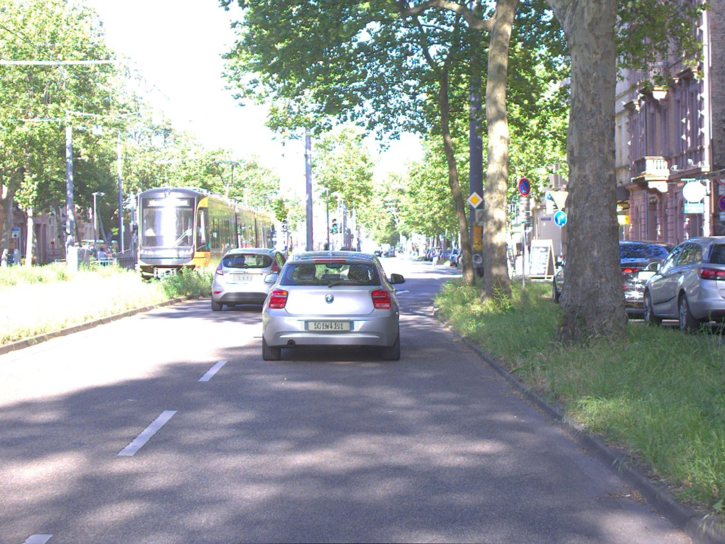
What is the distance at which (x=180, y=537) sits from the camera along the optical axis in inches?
324

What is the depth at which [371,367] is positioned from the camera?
1942cm

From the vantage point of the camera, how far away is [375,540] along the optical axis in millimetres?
8182

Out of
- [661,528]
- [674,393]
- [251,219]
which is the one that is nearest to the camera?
[661,528]

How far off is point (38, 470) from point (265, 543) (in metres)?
2.97

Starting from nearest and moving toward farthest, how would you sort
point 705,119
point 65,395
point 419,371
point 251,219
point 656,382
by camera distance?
point 656,382 → point 65,395 → point 419,371 → point 705,119 → point 251,219

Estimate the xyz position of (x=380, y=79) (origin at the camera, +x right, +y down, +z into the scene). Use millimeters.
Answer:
(481, -5181, 41982)

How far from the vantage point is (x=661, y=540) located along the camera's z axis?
826 centimetres

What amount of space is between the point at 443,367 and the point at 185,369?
10.5ft

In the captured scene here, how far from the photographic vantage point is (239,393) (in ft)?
52.6

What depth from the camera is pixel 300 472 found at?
34.5ft

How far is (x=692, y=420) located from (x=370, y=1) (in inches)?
1085

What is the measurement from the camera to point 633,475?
961 centimetres

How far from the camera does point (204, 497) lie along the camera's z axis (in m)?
9.49

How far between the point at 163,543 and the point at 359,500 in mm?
1640

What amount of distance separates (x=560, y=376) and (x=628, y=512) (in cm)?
625

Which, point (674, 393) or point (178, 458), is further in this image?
point (674, 393)

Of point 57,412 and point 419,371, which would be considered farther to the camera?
point 419,371

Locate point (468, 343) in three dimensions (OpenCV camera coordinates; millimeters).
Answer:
(1636, 1095, 23863)

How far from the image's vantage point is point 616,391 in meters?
13.4

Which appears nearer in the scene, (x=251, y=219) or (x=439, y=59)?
(x=439, y=59)

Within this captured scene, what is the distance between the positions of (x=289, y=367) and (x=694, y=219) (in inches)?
1891

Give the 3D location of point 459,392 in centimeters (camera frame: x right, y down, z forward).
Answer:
(101, 124, 1615)
